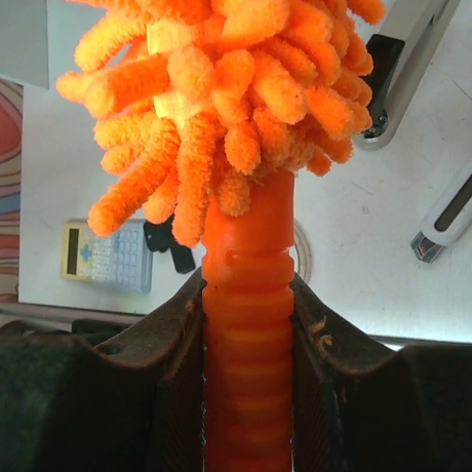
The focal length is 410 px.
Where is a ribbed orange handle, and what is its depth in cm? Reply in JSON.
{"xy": [248, 272], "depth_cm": 10.2}
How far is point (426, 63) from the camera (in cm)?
31.3
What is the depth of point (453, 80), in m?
0.30
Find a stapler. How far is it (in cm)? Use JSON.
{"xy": [403, 46], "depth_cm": 27.7}
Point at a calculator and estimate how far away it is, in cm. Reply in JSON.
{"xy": [114, 262], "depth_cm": 47.6}
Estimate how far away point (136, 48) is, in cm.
9.8
